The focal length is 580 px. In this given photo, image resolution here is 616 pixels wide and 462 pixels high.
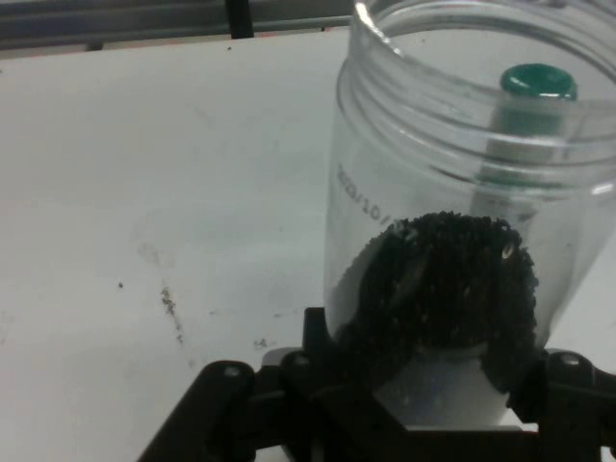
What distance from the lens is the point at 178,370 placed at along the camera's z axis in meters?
0.300

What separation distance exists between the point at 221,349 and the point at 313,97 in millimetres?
226

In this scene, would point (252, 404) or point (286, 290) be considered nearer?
point (252, 404)

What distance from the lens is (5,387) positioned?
0.299 metres

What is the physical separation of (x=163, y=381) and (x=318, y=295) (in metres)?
0.093

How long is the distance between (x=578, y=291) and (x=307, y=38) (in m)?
0.313

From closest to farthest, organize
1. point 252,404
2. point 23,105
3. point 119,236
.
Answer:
point 252,404 → point 119,236 → point 23,105

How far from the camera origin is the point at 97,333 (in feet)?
1.042

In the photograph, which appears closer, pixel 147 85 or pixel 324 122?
pixel 324 122

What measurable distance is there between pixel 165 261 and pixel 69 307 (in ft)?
0.189

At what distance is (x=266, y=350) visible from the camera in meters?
0.304

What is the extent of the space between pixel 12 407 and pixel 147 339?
0.232 feet

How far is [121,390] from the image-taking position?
0.294 meters

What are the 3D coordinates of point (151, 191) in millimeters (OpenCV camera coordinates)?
(-105, -27, 391)

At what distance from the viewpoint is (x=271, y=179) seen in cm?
39.2

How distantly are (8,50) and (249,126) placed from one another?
449 mm

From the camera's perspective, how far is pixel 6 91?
47.9 centimetres

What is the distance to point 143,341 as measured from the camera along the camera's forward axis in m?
0.312

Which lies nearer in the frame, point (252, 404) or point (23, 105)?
point (252, 404)

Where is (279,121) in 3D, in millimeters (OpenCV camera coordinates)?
(-21, -81, 433)

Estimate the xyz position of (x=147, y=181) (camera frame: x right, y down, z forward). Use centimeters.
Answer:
(-10.9, -3.4, 39.7)

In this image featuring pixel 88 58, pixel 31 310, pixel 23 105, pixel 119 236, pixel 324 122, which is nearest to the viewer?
pixel 31 310

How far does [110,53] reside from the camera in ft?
1.672
